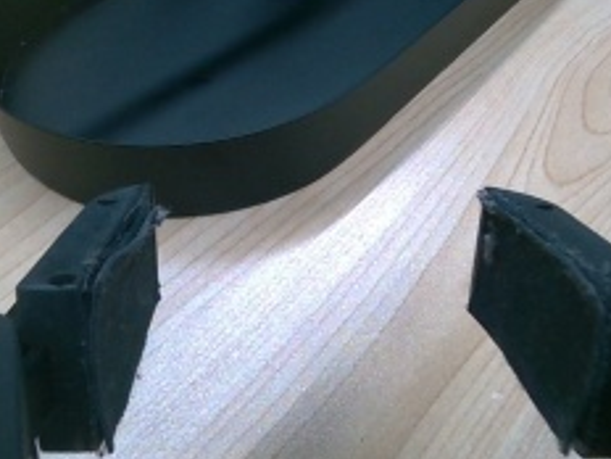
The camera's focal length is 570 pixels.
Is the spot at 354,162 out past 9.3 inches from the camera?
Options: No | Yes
No
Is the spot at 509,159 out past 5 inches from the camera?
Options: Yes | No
Yes
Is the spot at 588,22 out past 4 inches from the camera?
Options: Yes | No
Yes
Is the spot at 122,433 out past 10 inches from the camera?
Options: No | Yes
No
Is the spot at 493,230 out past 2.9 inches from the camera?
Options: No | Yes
Yes
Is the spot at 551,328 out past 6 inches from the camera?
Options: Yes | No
No
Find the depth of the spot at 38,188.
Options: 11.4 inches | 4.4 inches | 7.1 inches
7.1 inches
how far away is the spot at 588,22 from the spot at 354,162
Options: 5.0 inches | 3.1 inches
5.0 inches
